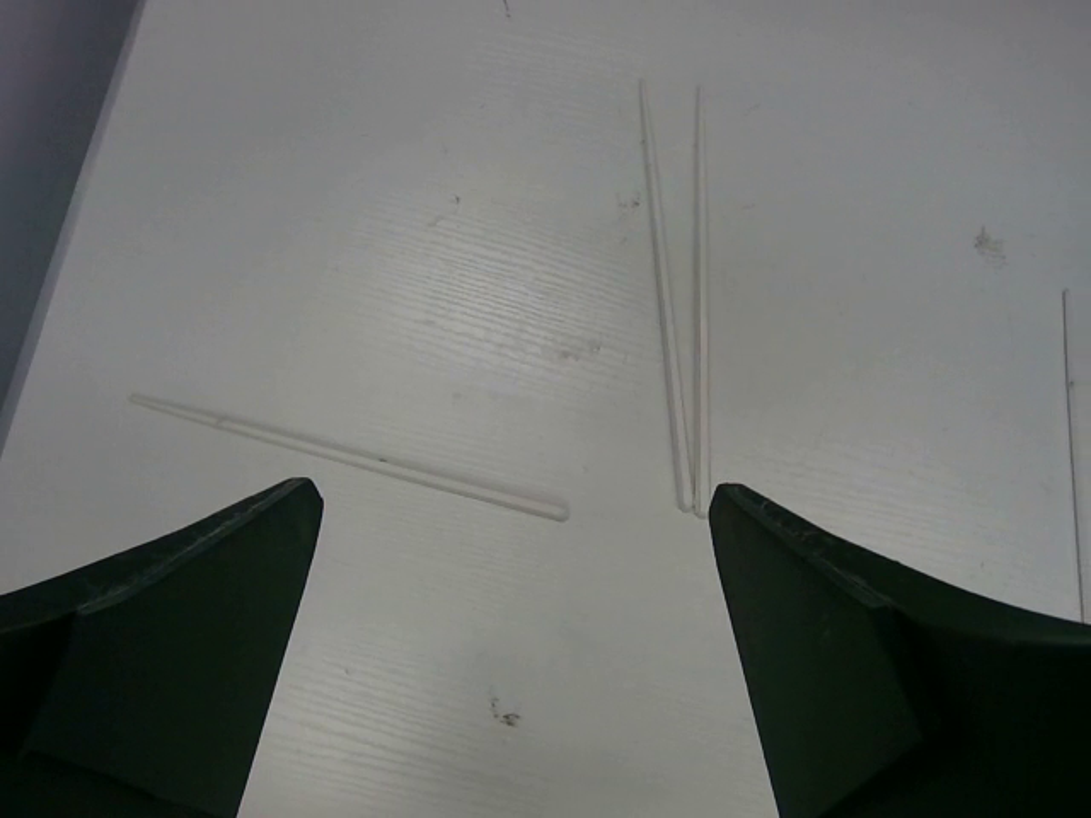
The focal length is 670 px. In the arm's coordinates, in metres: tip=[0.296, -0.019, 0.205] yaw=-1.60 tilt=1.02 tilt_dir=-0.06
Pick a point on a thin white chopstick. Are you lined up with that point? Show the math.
Thin white chopstick: pixel (542, 506)
Where the gripper would land if lowered vertically: (511, 502)
Error right in the picture ≈ 0.016 m
Error up in the picture ≈ -0.002 m
Picture right, in the arm's axes = (cos(yaw), sin(yaw)) = (cos(-1.60), sin(-1.60)) = (-0.029, -1.000)
Picture up, in the arm's axes = (-sin(yaw), cos(yaw)) = (1.000, -0.029)
Move = error right * picture right + error up * picture up = 0.016 * (-0.029, -1.000) + (-0.002) * (1.000, -0.029) = (-0.002, -0.016) m
New position = tip + move = (0.296, -0.019) + (-0.002, -0.016) = (0.294, -0.035) m
Length of the move = sqrt((-0.002)^2 + (-0.016)^2) = 0.016 m
Lined up (within 0.02 m)? 0.016 < 0.02, so yes
